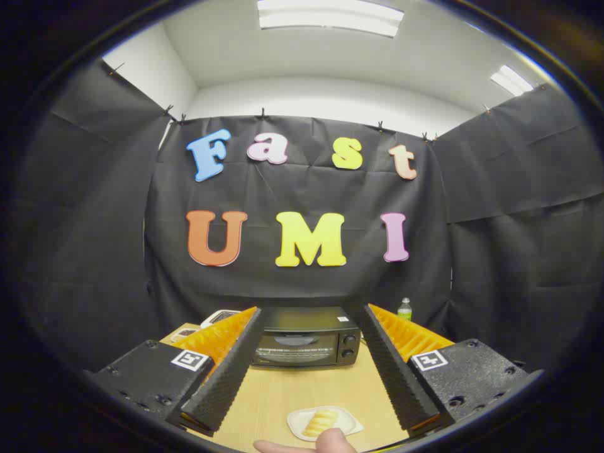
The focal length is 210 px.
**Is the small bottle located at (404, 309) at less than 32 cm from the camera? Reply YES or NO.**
NO

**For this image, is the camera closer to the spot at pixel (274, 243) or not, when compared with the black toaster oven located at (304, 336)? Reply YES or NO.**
NO

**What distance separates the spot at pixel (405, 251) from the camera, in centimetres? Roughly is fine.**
101 cm

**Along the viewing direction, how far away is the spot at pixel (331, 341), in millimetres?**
487 mm

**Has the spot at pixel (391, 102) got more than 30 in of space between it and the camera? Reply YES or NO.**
YES

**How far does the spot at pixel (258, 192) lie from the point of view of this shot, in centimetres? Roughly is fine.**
105 cm

